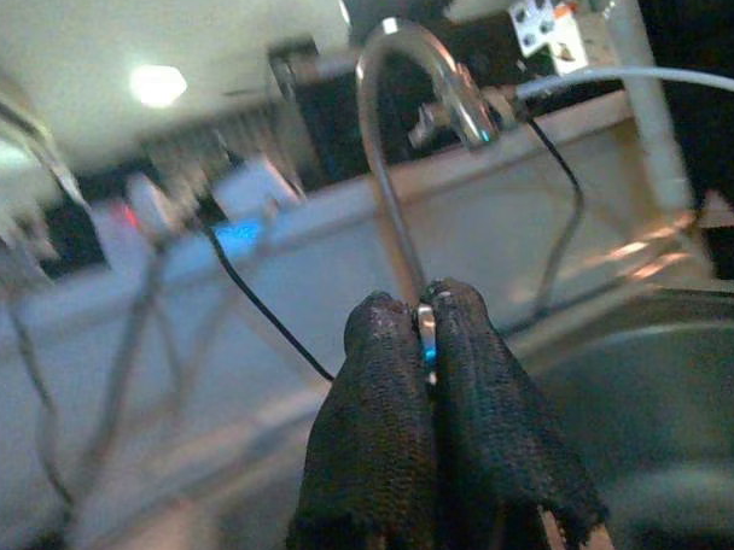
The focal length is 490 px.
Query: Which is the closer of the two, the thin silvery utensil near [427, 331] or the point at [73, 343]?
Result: The thin silvery utensil near [427, 331]
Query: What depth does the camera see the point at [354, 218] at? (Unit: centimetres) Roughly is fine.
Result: Approx. 50 cm
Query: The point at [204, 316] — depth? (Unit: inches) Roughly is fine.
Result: Approx. 19 in
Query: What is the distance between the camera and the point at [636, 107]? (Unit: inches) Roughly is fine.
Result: Approx. 22 in
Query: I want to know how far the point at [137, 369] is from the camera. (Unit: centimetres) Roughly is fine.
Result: Approx. 45 cm
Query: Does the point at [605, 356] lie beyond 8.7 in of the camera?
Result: Yes
